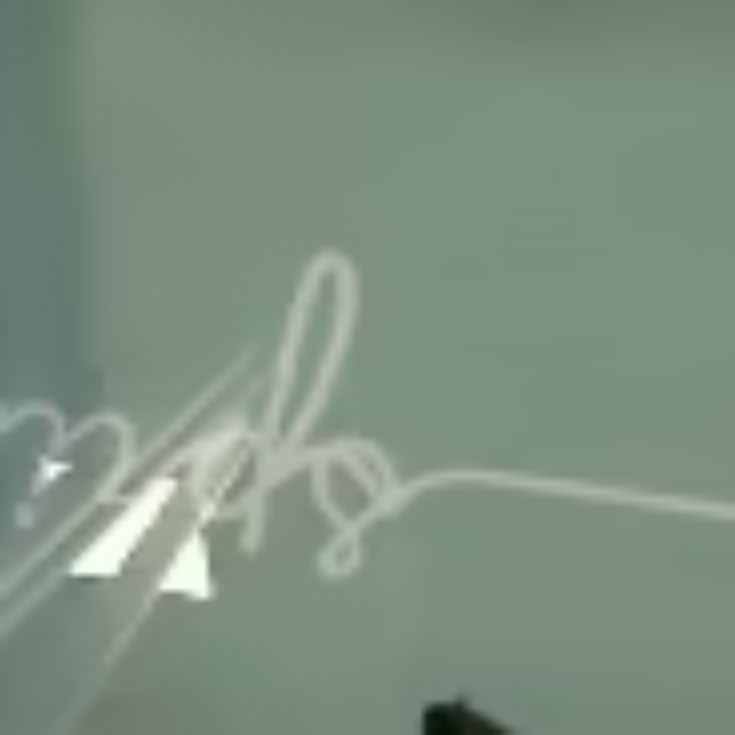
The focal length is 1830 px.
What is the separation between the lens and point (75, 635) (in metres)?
0.278

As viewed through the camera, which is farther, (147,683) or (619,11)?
(147,683)

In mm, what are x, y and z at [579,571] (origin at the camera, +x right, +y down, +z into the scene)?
(26, 25, 231)

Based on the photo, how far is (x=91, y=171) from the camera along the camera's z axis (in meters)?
0.232

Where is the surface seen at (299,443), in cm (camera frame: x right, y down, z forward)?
(-0.9, 1.0, 24.0)

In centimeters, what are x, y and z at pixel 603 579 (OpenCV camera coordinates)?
(2.9, 2.6, 23.0)

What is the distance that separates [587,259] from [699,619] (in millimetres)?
49

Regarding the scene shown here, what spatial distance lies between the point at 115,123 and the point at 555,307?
59 mm

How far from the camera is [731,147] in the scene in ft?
0.644

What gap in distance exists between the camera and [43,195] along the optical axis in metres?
0.236

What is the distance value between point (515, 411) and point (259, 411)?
36 millimetres

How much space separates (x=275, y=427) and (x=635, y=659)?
5.4 centimetres

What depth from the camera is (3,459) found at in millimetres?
265

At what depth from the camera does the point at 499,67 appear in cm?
20.2

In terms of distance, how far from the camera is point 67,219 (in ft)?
0.776

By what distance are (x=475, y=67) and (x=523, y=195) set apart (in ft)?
0.051

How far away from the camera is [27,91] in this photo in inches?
9.00

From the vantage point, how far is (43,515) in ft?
0.877

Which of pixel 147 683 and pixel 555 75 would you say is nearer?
pixel 555 75

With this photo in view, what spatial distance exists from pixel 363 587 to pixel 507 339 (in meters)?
0.047
